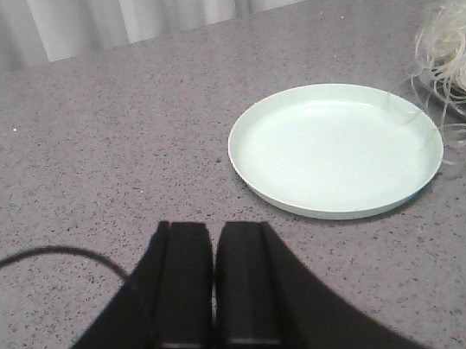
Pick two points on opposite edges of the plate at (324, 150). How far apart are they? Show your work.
Actual span ≈ 18.1 cm
Opposite edges: (228, 151), (443, 151)
Apparent span = 443 - 228 = 215 px
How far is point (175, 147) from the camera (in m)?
0.446
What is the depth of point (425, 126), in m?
0.388
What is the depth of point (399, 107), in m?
0.418
